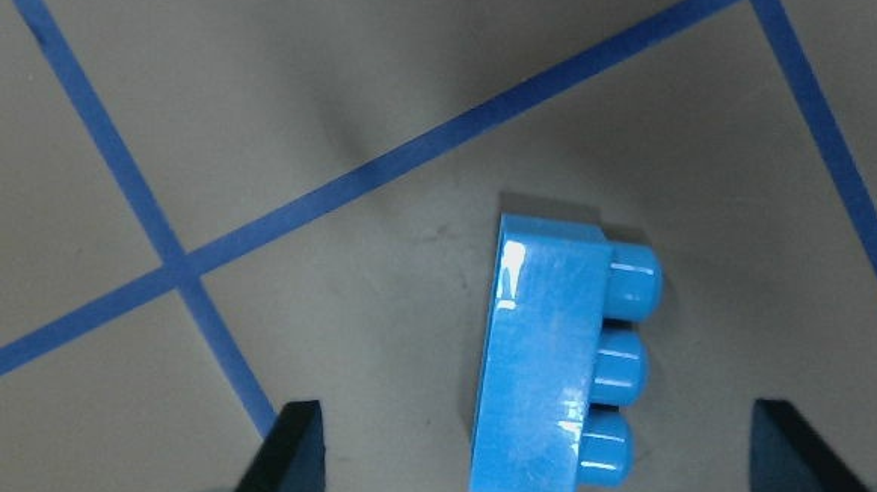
distance from fingertips to the light-blue block at (548, 436)?
1. 5.1 cm
2. 9.0 cm
2
